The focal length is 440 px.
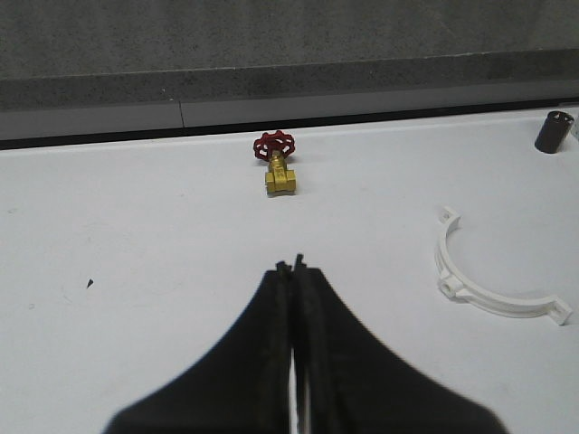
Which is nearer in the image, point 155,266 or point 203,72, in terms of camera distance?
point 155,266

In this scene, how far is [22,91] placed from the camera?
526 millimetres

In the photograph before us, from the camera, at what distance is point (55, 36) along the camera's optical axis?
0.597 metres

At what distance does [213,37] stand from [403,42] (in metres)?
0.254

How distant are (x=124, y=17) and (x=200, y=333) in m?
0.471

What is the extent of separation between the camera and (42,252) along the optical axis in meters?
0.453

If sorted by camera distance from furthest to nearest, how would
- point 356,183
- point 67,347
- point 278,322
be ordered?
1. point 356,183
2. point 67,347
3. point 278,322

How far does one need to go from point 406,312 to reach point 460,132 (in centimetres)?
31.0

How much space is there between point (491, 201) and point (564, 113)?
15.5 centimetres

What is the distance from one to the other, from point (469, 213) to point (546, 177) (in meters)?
0.126

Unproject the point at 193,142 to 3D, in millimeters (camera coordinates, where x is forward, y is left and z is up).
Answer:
(592, 129, 73)

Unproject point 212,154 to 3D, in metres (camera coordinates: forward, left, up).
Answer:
(0.573, 0.101, 0.055)

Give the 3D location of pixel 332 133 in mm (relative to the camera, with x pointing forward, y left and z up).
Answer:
(610, -58, 88)

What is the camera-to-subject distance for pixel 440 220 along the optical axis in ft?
1.609

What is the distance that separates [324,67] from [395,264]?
10.31 inches

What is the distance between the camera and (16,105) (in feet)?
1.766

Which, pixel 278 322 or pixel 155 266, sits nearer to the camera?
pixel 278 322

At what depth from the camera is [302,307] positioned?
10.1 cm

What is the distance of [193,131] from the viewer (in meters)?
0.620

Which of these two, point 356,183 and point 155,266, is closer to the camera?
point 155,266

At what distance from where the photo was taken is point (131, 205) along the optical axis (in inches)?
19.82

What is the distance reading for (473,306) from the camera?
1.345 ft

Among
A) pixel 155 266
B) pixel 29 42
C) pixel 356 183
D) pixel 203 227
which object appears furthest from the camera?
pixel 29 42
